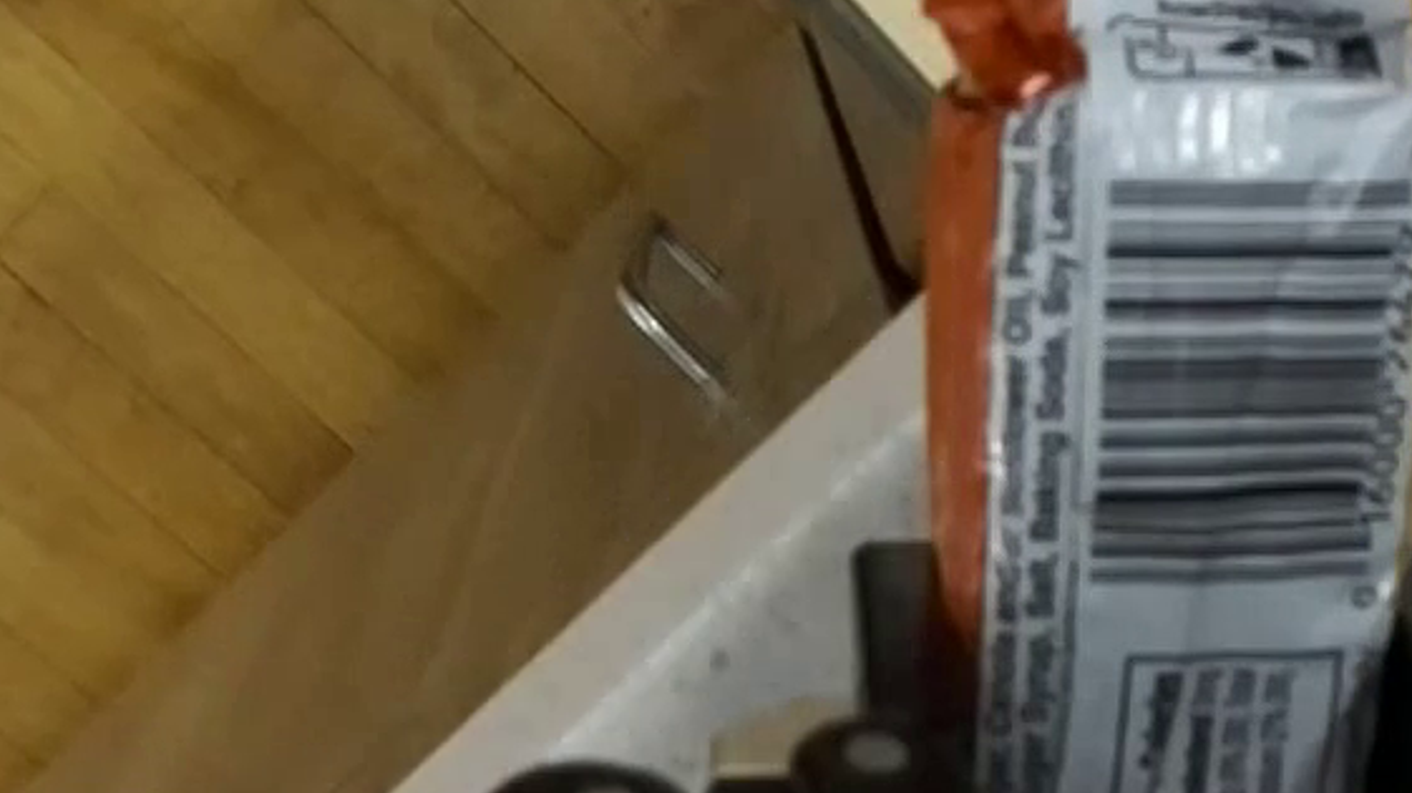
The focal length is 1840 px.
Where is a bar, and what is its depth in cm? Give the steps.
Position in the image: (1254, 333)
Opposite edges: (926, 449), (1411, 471)
Size in pixels = sqrt((1411 - 926)^2 + (471 - 449)^2) = 485 px
Physical size: about 3.8 cm
Depth = focal length * physical size / size in pixels = 1840 * 3.8 / 485 = 14.4 cm
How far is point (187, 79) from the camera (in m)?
1.011
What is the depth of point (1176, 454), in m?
0.140
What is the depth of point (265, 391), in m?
1.069
